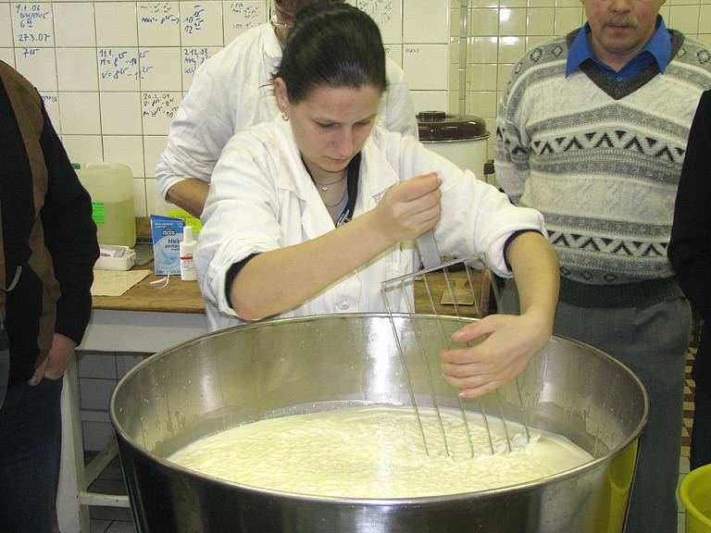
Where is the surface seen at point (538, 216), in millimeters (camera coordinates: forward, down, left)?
(1279, -83, -305)

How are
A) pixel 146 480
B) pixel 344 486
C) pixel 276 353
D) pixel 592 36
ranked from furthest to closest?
pixel 592 36, pixel 276 353, pixel 344 486, pixel 146 480

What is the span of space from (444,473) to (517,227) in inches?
16.3

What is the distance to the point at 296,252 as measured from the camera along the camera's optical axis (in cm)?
110

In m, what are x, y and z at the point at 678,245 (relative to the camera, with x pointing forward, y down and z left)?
(1.58, -0.04, -0.67)

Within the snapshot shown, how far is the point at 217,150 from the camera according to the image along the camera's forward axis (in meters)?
2.09

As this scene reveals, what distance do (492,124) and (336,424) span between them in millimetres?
3432

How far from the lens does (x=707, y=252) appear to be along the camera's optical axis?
1.55m

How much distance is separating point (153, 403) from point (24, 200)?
0.71 m

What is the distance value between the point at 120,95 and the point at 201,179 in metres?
0.99

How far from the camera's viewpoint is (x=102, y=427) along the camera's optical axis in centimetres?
314

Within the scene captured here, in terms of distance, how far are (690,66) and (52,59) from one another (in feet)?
7.31

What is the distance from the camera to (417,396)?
1335 mm

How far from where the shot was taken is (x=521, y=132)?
200cm

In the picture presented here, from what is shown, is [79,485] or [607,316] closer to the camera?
[607,316]

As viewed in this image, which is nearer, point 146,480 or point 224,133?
point 146,480

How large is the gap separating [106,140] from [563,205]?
184 centimetres

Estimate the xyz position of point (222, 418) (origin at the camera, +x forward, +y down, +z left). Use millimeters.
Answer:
(1232, 245, 213)

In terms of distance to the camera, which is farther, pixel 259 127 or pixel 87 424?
pixel 87 424

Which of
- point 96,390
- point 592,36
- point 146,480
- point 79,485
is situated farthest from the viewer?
point 96,390

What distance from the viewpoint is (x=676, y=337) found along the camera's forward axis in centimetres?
188

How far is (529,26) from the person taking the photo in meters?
4.34

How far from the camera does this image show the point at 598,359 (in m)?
1.06
